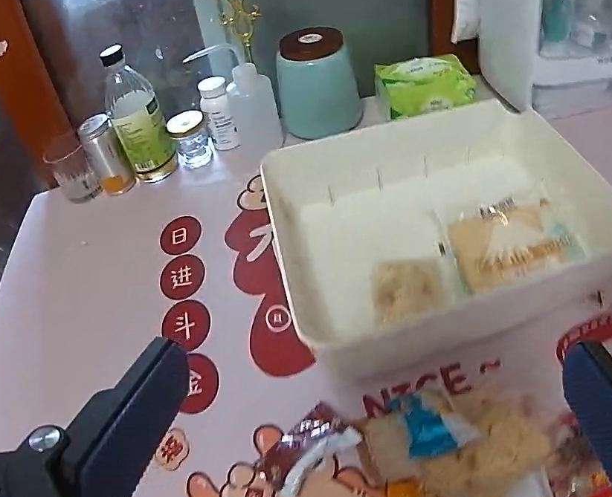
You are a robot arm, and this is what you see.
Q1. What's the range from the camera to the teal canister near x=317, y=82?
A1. 55.3 cm

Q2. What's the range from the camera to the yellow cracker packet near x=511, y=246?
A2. 39.8 cm

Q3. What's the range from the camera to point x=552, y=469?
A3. 27.6 cm

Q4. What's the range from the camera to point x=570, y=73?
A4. 49.2 cm

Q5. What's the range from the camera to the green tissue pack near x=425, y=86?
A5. 56.5 cm

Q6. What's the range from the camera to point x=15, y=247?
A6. 59.3 cm

